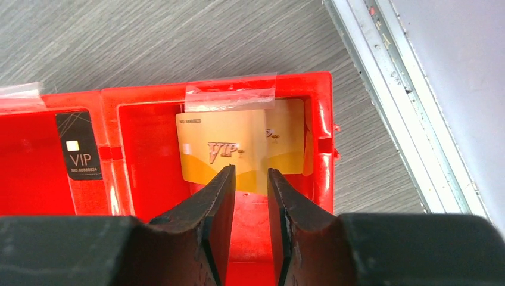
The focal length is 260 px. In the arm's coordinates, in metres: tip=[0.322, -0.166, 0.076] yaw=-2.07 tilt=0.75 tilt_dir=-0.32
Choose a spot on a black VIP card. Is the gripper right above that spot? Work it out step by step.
Black VIP card: at (79, 148)
Spot straight below the gripper: (253, 167)
Offset right in the picture: about -0.158 m
Offset up in the picture: about 0.002 m
Picture right, in the arm's axes = (cos(yaw), sin(yaw)) = (cos(-2.07), sin(-2.07)) = (-0.479, -0.878)
Picture up, in the arm's axes = (-sin(yaw), cos(yaw)) = (0.878, -0.479)
Move = offset right * picture right + offset up * picture up = -0.158 * (-0.479, -0.878) + 0.002 * (0.878, -0.479) = (0.077, 0.138) m
Goal = tip + move = (0.322, -0.166) + (0.077, 0.138) = (0.399, -0.028) m
Length of the move = sqrt(0.077^2 + 0.138^2) = 0.158 m
Lined up (within 0.02 m)? 0.158 >= 0.02, so no
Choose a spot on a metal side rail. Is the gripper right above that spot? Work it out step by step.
Metal side rail: at (372, 33)
Spot straight below the gripper: (253, 167)
Offset right in the picture: about 0.082 m
Offset up in the picture: about 0.096 m
Picture right, in the arm's axes = (cos(yaw), sin(yaw)) = (cos(-2.07), sin(-2.07)) = (-0.479, -0.878)
Picture up, in the arm's axes = (-sin(yaw), cos(yaw)) = (0.878, -0.479)
Move = offset right * picture right + offset up * picture up = 0.082 * (-0.479, -0.878) + 0.096 * (0.878, -0.479) = (0.045, -0.118) m
Goal = tip + move = (0.322, -0.166) + (0.045, -0.118) = (0.367, -0.284) m
Length of the move = sqrt(0.045^2 + (-0.118)^2) = 0.126 m
Lined up (within 0.02 m)? 0.126 >= 0.02, so no
